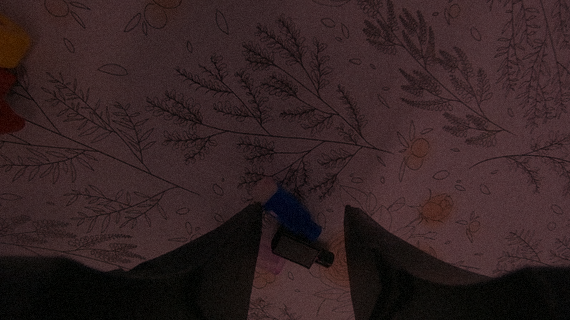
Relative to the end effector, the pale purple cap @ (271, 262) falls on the left.
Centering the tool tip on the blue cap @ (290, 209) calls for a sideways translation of 0.005 m left.
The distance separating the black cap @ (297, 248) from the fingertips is 0.019 m.
